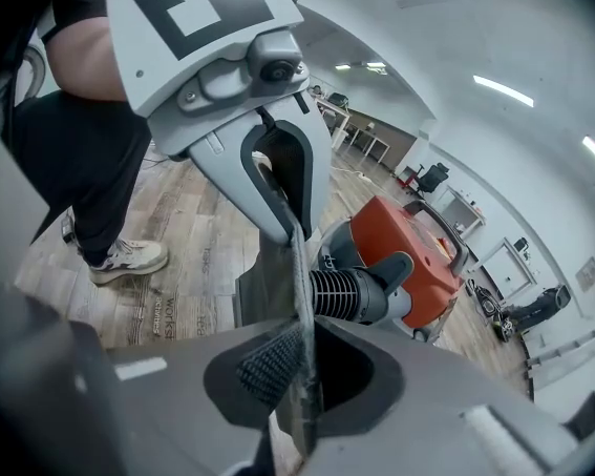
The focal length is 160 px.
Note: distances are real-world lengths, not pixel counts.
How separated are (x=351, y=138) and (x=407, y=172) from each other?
2.745 meters

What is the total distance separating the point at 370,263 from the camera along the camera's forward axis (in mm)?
189

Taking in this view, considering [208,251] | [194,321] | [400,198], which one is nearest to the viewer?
[194,321]

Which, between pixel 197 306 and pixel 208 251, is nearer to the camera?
pixel 197 306

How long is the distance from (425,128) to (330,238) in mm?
5898

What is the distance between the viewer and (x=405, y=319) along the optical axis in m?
0.169

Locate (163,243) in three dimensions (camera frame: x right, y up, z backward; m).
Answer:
(-0.495, -0.018, -0.491)

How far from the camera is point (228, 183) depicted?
0.096 metres

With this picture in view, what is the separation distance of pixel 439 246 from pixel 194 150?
1.185 ft

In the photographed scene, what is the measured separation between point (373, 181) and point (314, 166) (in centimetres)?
279.6

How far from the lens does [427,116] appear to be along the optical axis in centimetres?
320.2

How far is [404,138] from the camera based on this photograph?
4.105m

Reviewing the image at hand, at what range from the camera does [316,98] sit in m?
2.282

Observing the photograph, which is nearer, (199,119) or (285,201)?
(199,119)

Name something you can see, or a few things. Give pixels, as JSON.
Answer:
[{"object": "orange vacuum cleaner", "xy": [407, 249]}]

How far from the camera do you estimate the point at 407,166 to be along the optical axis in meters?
3.975

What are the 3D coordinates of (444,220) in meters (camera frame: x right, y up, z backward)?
(0.232, 0.029, -0.191)

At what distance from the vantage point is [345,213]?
3.838ft
